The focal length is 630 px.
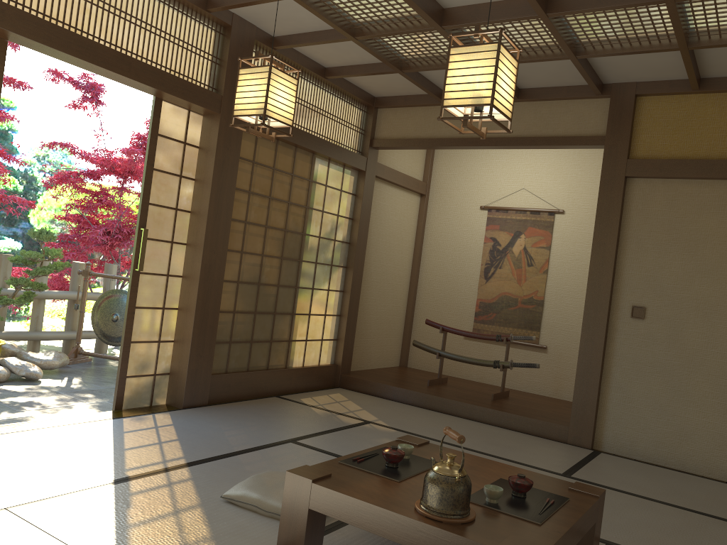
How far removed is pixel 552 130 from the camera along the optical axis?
5504 millimetres

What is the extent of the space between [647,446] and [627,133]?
2493 mm

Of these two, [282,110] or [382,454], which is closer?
[382,454]

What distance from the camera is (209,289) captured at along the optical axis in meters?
4.80

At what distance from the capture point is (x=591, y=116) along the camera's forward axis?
5.34m

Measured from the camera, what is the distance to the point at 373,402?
586cm

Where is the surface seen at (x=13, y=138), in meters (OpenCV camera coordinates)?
(-5.31, -2.04, 9.56)

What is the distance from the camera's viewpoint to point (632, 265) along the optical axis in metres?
5.08

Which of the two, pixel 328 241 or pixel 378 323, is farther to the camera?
pixel 378 323

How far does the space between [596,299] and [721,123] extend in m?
1.63

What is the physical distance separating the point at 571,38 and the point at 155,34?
9.40 ft

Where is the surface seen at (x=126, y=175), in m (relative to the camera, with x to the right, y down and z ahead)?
(-3.08, -1.26, 8.17)

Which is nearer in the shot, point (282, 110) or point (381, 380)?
point (282, 110)

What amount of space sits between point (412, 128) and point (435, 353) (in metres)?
2.31

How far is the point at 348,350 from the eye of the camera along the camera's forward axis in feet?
21.4

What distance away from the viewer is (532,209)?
22.6 feet

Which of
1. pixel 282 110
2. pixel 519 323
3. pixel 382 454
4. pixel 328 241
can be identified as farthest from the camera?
pixel 519 323

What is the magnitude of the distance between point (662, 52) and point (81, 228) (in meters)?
7.14

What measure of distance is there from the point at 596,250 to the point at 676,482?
1.84 m

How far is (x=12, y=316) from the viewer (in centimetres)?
975

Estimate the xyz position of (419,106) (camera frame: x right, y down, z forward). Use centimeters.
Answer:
(56, -164, 624)

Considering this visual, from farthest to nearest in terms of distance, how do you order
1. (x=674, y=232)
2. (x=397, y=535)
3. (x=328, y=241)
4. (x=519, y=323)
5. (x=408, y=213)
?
(x=408, y=213), (x=519, y=323), (x=328, y=241), (x=674, y=232), (x=397, y=535)

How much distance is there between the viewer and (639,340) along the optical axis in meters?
5.01
